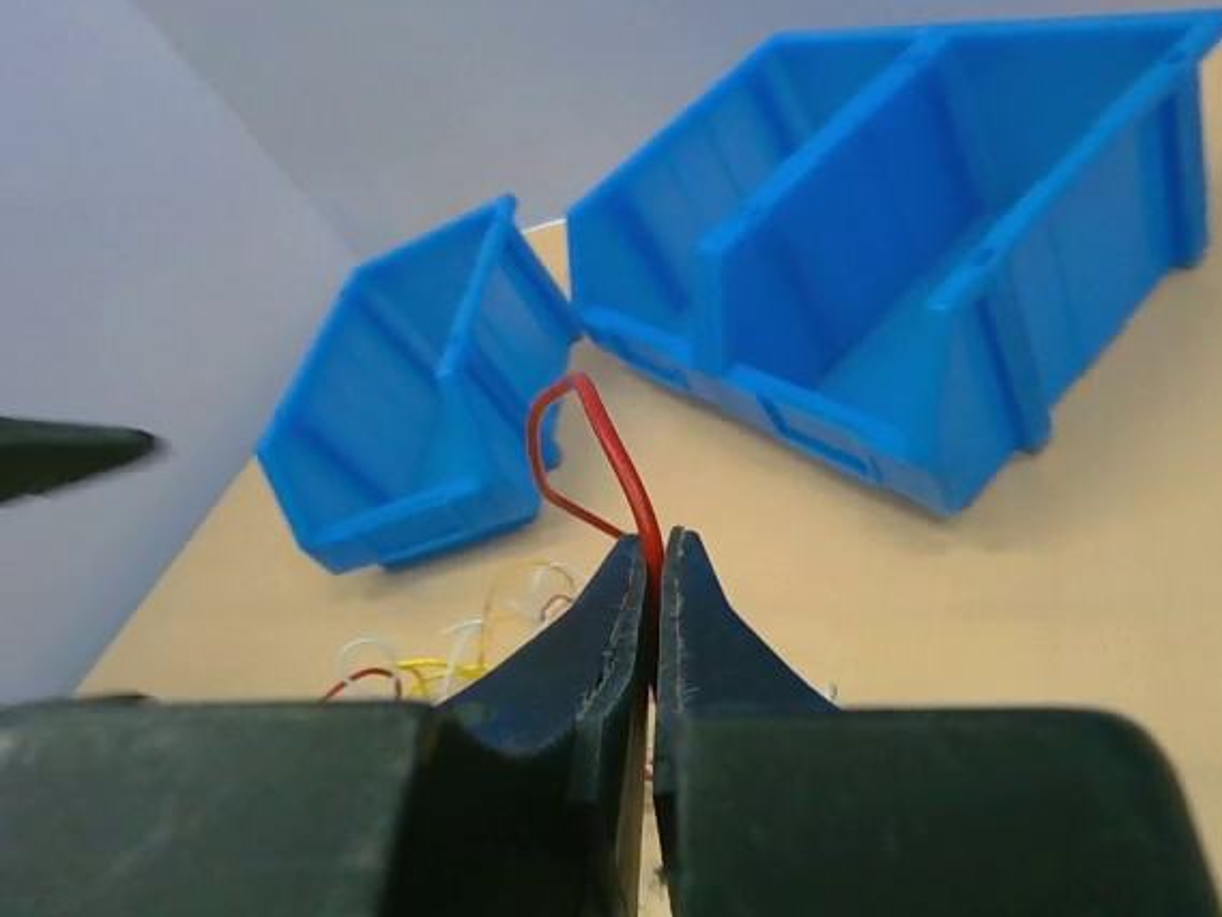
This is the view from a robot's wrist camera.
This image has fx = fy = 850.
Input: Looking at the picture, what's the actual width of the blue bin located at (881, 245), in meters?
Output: 0.349
